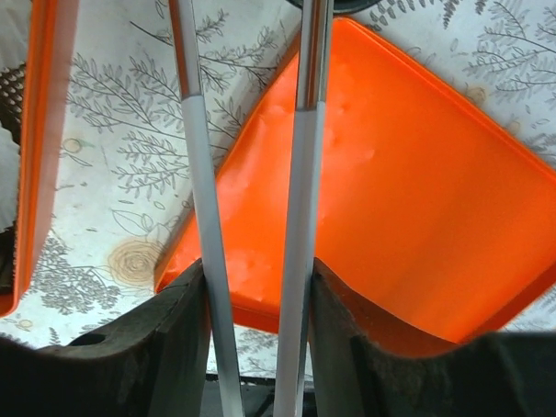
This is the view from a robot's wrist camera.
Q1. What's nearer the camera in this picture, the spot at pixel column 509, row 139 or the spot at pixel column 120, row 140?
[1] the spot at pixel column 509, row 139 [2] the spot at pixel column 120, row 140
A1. 2

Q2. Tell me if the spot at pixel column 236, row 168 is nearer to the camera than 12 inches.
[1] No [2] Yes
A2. 2

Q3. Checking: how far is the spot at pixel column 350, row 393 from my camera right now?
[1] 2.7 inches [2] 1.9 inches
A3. 1

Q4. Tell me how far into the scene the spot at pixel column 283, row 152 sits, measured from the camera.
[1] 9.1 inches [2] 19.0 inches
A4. 1

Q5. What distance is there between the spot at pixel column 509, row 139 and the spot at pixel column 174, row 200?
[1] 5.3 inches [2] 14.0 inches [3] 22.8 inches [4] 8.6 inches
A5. 4

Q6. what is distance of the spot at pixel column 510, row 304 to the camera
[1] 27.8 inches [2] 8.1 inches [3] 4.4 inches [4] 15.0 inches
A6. 4

